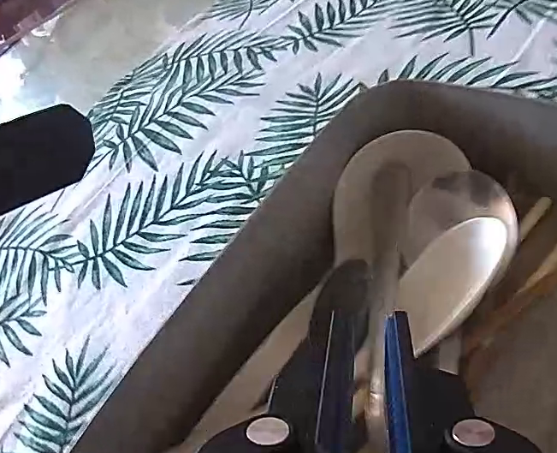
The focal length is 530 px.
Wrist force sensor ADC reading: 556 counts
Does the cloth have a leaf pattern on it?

Yes, it does.

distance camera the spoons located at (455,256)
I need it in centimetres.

17.1 cm

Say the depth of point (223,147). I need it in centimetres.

30.5 cm

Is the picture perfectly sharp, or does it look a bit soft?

It looks a bit soft, with fine details slightly smeared.

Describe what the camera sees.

A gripper reaches over a grey container that holds spoons and other utensils. The container sits on a white cloth printed with green leaves, and a black object sticks in from the left edge.

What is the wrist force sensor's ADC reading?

The wrist force sensor's ADC reads 556 counts.

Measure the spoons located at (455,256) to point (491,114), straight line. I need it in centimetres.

5.7 cm

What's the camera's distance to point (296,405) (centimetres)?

9.1 cm

